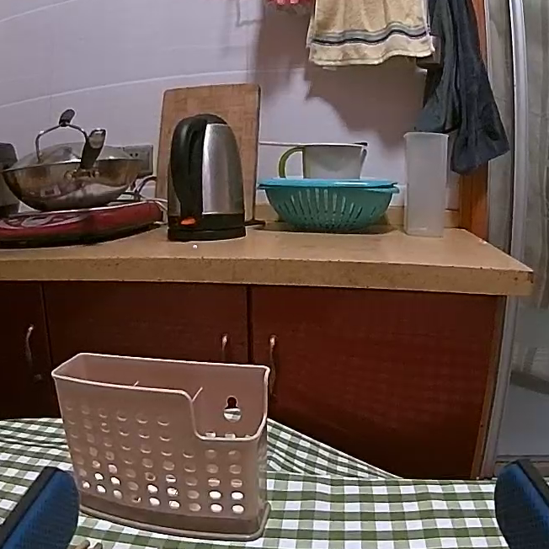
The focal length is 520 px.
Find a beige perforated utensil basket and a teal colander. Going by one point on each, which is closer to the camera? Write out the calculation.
Beige perforated utensil basket: pixel (165, 442), depth ≈ 40.6 cm
Teal colander: pixel (306, 202), depth ≈ 99.3 cm
Compare the depths: 40.6 < 99.3
Closer to the camera: beige perforated utensil basket
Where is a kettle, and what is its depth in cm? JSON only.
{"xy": [203, 157], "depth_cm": 86.6}
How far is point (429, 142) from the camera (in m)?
0.957
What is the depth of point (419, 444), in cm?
78.9
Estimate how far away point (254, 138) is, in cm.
119.4
